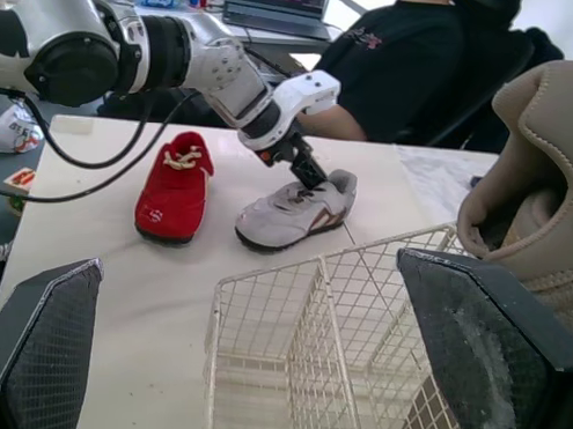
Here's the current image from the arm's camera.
**Teleop here, how wide is the red shoe @ (169,211) so I can set the jaws?
Options: 251 mm | 131 mm | 68 mm | 35 mm**
68 mm

**what is distance of the red shoe @ (169,211) to the camera
Options: 267 mm | 481 mm**
481 mm

